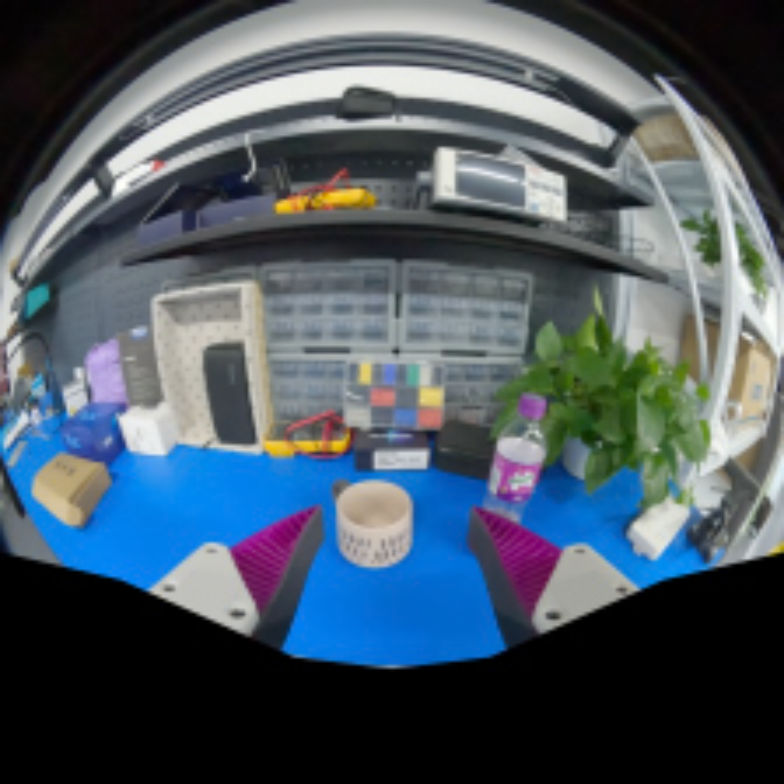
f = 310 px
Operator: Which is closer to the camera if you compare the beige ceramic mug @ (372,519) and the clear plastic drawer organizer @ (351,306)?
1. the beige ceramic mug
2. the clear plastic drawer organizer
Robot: 1. the beige ceramic mug
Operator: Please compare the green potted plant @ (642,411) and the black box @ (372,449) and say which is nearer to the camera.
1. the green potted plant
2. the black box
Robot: 1. the green potted plant
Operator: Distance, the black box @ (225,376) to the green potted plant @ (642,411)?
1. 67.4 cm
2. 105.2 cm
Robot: 1. 67.4 cm
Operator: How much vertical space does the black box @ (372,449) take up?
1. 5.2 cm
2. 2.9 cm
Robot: 1. 5.2 cm
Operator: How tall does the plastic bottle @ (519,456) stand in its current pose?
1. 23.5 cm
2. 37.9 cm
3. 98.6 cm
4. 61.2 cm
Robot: 1. 23.5 cm
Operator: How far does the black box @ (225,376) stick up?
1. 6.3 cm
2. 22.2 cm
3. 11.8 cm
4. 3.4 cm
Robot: 2. 22.2 cm
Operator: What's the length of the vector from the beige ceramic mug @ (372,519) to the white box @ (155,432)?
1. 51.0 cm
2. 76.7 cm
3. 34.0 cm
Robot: 1. 51.0 cm
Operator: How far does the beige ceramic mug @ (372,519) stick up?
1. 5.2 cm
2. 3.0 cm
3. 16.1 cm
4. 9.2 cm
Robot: 4. 9.2 cm
